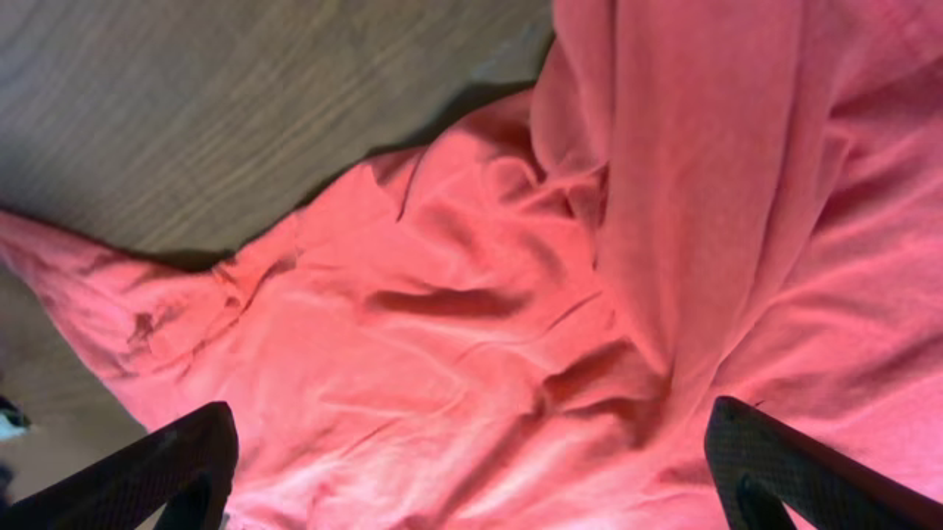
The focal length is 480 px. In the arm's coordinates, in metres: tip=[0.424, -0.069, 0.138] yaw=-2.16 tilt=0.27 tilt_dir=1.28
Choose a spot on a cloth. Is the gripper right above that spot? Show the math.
Cloth: pixel (650, 248)
Where the gripper would land: (551, 188)
Error right in the image ≈ 0.048 m
Error up in the image ≈ -0.023 m
Image right, in the arm's axes = (cos(yaw), sin(yaw)) = (cos(-2.16), sin(-2.16)) = (-0.556, -0.831)
Image up, in the arm's axes = (-sin(yaw), cos(yaw)) = (0.831, -0.556)
Move = error right * image right + error up * image up = 0.048 * (-0.556, -0.831) + (-0.023) * (0.831, -0.556) = (-0.046, -0.027) m
Goal = tip + move = (0.424, -0.069) + (-0.046, -0.027) = (0.378, -0.096) m
Length of the move = sqrt((-0.046)^2 + (-0.027)^2) = 0.053 m
Lined up (within 0.02 m)? 0.053 >= 0.02, so no
